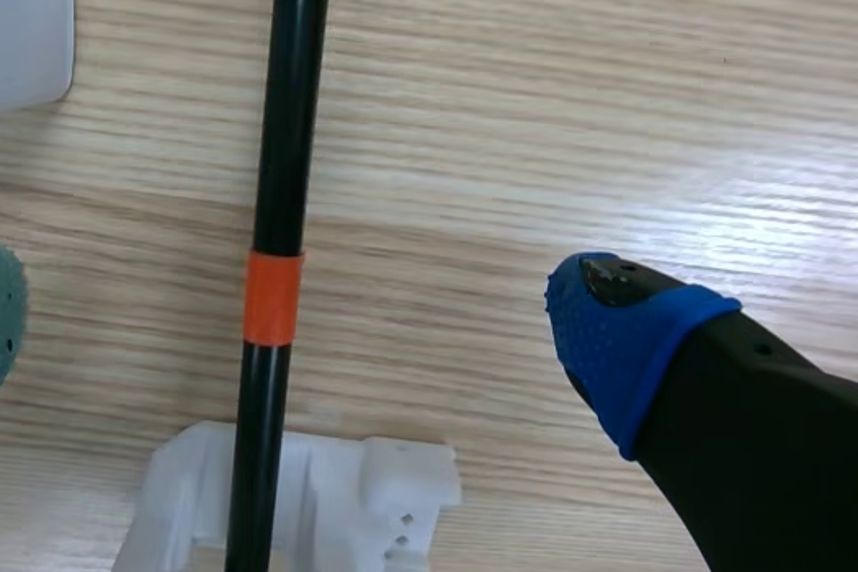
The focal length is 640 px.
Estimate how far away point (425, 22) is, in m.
0.155
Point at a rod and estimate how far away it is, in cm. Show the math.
Pixel: (285, 157)
Edge pixels: (252, 244), (301, 249)
Size in pixels = sqrt((301 - 252)^2 + (249 - 244)^2) = 49 px
Actual size ≈ 1.1 cm
Depth = focal length * actual size / size in pixels = 640 * 1.1 / 49 = 14.4 cm
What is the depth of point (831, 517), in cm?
6.2
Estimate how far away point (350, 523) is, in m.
0.168
